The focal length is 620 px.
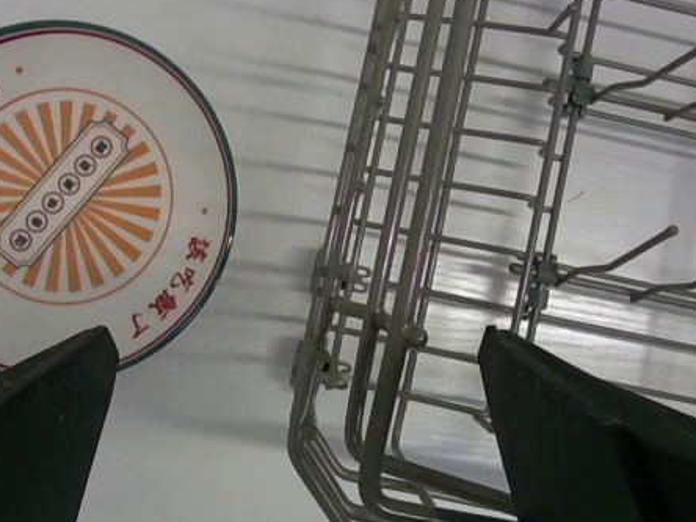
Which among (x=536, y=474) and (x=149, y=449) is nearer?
(x=536, y=474)

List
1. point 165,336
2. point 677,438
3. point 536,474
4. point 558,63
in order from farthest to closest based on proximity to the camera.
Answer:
point 558,63
point 165,336
point 536,474
point 677,438

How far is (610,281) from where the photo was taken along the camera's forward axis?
0.362m

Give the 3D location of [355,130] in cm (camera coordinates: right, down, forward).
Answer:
(0.4, -7.6, 36.1)

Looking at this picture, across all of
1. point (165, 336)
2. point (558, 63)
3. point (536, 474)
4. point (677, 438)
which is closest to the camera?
point (677, 438)

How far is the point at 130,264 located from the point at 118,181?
0.047m

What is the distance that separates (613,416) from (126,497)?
0.325 metres

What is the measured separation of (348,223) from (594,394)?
0.253m

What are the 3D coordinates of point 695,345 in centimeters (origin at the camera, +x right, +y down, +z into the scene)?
(20.5, 5.0, 36.8)

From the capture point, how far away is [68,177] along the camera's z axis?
33.8 centimetres

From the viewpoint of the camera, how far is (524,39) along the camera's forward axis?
365 mm

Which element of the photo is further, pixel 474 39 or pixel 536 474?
pixel 474 39

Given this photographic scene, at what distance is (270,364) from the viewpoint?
1.163 ft

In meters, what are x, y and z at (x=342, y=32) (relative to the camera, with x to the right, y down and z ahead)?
(-0.004, -0.135, 0.364)

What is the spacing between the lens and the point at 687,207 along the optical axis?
37.3 cm

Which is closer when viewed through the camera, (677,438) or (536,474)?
(677,438)

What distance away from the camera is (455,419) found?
36.3cm

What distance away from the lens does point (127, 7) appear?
35.2 cm

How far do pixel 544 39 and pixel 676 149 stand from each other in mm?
103

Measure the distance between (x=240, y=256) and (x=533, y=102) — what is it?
0.636ft

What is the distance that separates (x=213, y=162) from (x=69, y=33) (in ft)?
0.340

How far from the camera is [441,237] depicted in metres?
0.349

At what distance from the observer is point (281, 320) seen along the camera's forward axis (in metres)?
0.356
